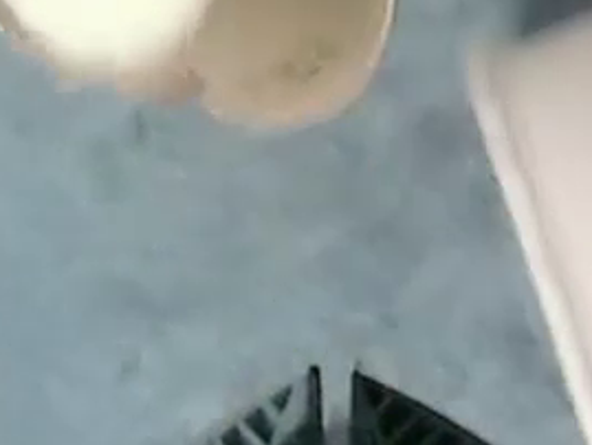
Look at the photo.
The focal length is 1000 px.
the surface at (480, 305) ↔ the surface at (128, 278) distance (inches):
4
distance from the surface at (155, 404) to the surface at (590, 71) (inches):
6
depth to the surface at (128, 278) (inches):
10
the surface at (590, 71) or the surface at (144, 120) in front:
surface at (590, 71)
